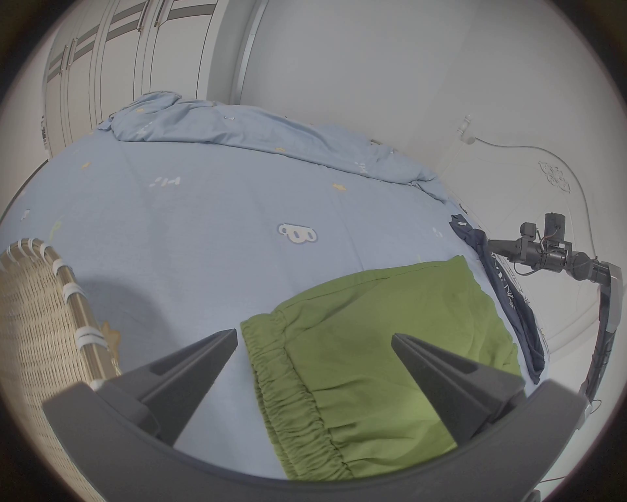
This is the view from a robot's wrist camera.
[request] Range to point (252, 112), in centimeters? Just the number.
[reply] 40
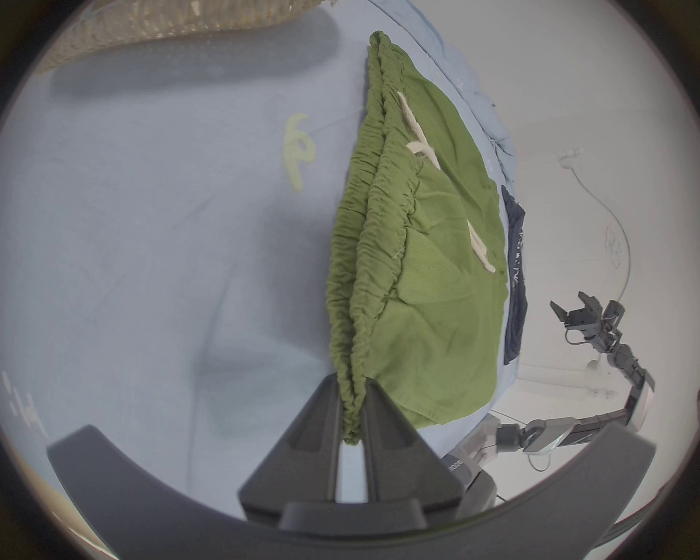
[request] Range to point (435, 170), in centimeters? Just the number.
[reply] 12
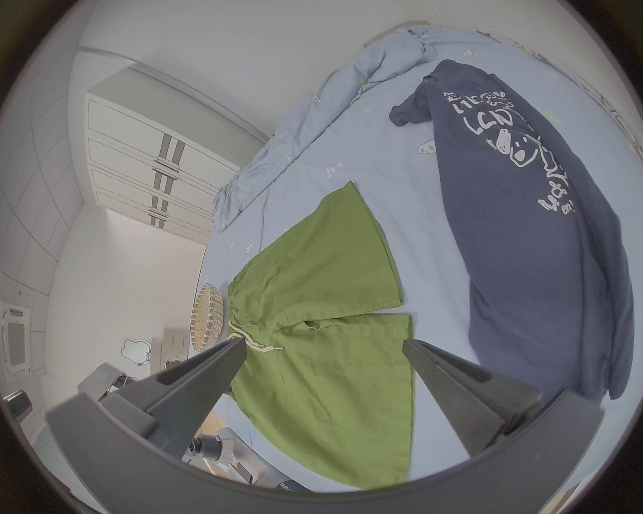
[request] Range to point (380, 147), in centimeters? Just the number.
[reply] 32
